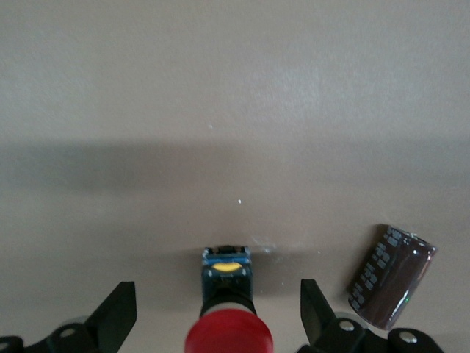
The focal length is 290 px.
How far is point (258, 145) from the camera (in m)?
0.182
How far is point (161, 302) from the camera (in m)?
0.199
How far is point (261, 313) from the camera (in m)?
0.206
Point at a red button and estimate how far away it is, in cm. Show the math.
Location: (228, 335)
Endpoints: (190, 329), (269, 329)
Size in pixels = 269 - 190 = 79 px
Actual size ≈ 3.5 cm
Depth = focal length · actual size / size in pixels = 290 · 3.5 / 79 = 12.8 cm
